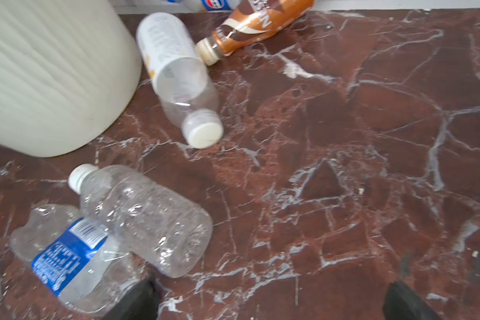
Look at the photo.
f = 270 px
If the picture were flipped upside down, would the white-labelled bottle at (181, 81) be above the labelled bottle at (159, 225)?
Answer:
No
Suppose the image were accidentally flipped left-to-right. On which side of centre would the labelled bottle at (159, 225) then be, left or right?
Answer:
Right
